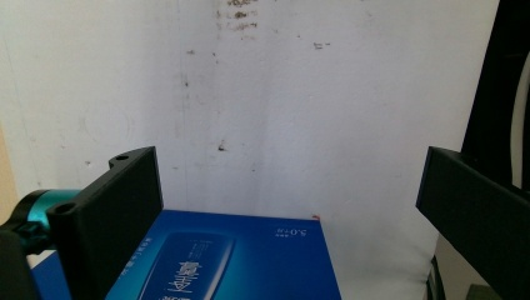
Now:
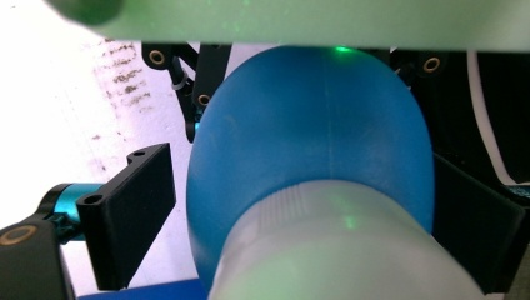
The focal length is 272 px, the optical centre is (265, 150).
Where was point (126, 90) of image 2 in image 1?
[236, 15]
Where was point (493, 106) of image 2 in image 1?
[529, 130]
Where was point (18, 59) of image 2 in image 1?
out of view
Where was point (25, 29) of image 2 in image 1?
out of view
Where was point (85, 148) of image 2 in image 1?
[176, 59]
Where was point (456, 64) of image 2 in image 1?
[509, 84]
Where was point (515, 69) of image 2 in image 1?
out of view
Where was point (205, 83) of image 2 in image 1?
moved
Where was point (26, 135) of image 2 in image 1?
[124, 32]
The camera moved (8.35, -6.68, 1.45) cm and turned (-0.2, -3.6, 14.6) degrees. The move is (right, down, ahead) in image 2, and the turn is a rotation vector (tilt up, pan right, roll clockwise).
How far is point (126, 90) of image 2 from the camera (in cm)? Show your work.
Same point in image 1: (236, 15)
Lens distortion: small
With the camera's turn undone = (236, 15) rotated by (0.2, 3.6, -14.6) degrees = (220, 24)
Parallax in x = 220 − 126 = 94 px
Pixels from centre = 220 − 265 = -45 px
Depth = (focal length × move right − pixels from centre × move ahead) / parallax = (272 × 8.35 − (-45) × 1.45) / 94 = (2271.2 − (-65.25)) / 94 = 2336.45 / 94 = 24.9 cm
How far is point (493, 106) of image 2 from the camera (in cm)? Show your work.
Same point in image 1: (529, 130)
Lens distortion: small
With the camera's turn undone = (529, 130) rotated by (0.2, 3.6, -14.6) degrees = (549, 55)
Parallax in x = 549 − 493 = 56 px
Pixels from centre = 549 − 265 = 284 px
Depth = (focal length × move right − pixels from centre × move ahead) / parallax = (272 × 8.35 − 284 × 1.45) / 56 = (2271.2 − 411.8) / 56 = 1859.4 / 56 = 33.2 cm
